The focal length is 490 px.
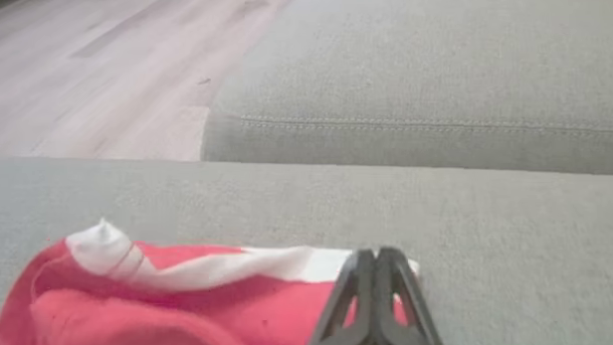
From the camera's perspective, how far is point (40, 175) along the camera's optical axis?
1.292 ft

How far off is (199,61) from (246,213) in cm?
135.5

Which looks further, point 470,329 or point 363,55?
point 363,55

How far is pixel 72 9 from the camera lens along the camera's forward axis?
2253mm

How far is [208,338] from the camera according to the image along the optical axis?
0.134 meters

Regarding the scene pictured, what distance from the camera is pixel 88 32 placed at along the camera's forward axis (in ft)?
6.471

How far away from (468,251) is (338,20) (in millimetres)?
443

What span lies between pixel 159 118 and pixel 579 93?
41.96 inches

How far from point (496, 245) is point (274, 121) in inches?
11.89

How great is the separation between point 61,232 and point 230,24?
5.333 feet

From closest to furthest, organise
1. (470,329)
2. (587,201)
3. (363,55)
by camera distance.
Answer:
(470,329)
(587,201)
(363,55)

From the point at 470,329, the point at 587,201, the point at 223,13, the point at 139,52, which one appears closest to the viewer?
the point at 470,329

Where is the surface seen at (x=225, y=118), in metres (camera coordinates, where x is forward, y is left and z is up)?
(0.534, 0.083, 0.055)

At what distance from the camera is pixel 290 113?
19.98 inches

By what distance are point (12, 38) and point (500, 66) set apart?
206.4cm

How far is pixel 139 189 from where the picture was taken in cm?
35.3

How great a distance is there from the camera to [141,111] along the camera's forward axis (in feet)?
4.449

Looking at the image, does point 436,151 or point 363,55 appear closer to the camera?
point 436,151

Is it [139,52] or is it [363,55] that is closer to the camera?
[363,55]

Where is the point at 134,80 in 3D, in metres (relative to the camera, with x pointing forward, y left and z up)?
(1.529, 0.493, 0.264)

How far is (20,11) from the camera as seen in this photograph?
2344 mm

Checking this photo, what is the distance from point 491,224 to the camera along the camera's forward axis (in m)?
0.272

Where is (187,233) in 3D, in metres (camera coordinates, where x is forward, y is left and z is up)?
(0.297, 0.069, -0.036)
